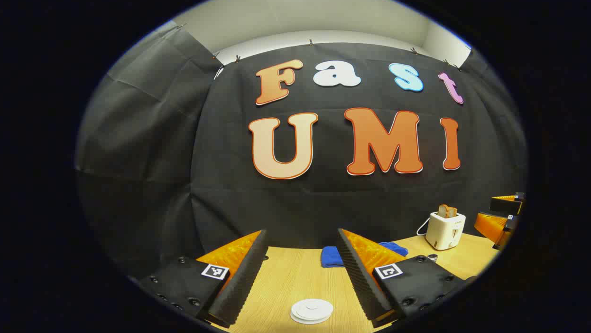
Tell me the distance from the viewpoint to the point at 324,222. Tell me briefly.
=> The z-distance from the camera to the point at 324,222 is 61.0 centimetres.
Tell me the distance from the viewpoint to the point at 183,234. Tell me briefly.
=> The z-distance from the camera to the point at 183,234 is 51.0 centimetres.
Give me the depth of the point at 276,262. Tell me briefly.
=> The camera is separated from the point at 276,262 by 49.7 centimetres.
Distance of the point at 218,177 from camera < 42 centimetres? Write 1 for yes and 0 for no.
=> 0
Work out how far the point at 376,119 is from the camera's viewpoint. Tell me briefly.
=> The point at 376,119 lies at roughly 54.2 centimetres from the camera.
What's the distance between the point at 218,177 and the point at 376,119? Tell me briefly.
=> The distance of the point at 218,177 from the point at 376,119 is about 78.1 centimetres.
